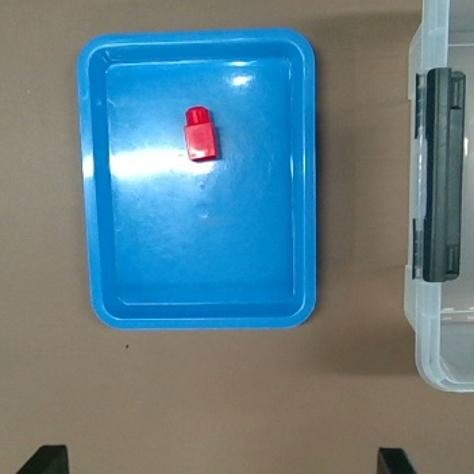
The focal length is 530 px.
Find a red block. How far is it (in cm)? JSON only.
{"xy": [201, 133], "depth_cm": 57.8}
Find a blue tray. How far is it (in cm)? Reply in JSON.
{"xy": [103, 195], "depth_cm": 60.9}
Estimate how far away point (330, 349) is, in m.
0.644
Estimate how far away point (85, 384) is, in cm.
66.1
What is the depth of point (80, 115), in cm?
58.4
